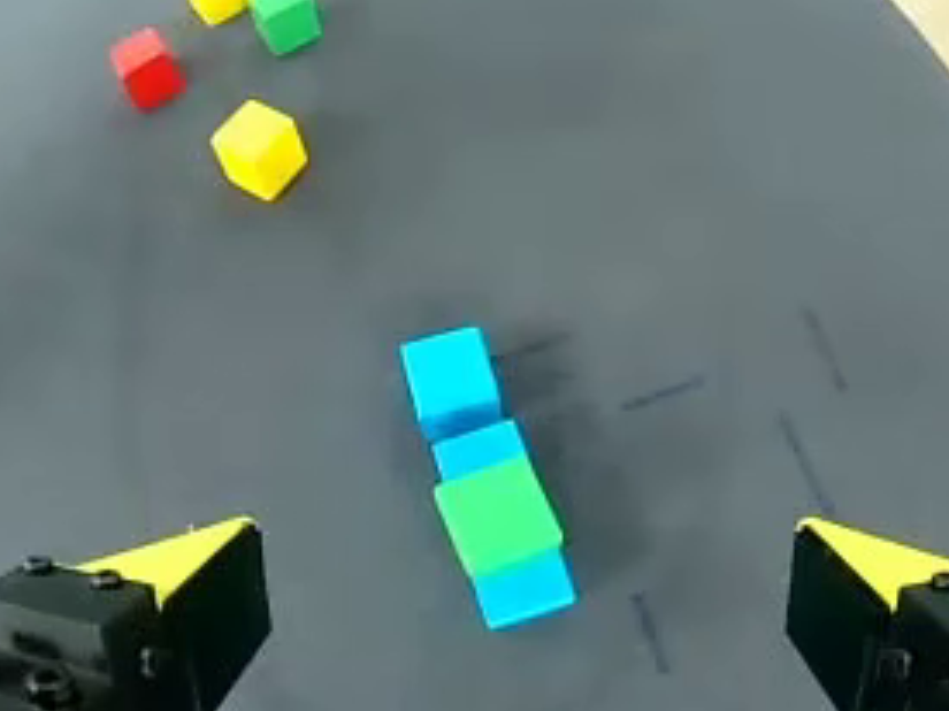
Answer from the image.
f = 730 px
> How far does the camera sit from the green cube at (498, 515)? Answer in a sentence.
The distance between the lens and the green cube at (498, 515) is 20.4 centimeters.
> The green cube at (498, 515) width? Tell me briefly.
For the green cube at (498, 515), the width is 3.0 centimeters.
> So how far is the green cube at (498, 515) from the yellow cube at (260, 146)? Answer in a sentence.
The yellow cube at (260, 146) lies at a distance from the green cube at (498, 515) of about 20.2 centimeters.
